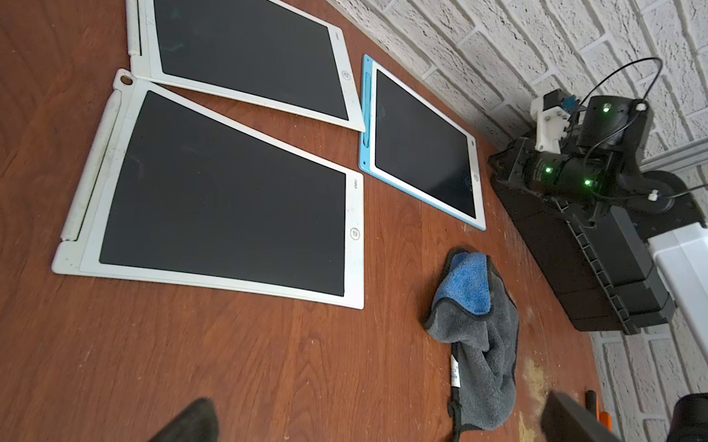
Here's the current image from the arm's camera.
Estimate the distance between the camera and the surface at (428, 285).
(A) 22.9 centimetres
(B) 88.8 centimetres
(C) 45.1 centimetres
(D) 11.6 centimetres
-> C
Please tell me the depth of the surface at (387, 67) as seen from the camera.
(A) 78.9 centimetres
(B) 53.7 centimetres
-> B
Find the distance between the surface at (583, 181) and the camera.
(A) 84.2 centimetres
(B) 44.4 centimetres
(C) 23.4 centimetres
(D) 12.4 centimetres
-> B
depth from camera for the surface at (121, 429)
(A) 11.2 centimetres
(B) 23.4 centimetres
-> B
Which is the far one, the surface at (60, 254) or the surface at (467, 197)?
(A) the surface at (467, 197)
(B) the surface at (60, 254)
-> A
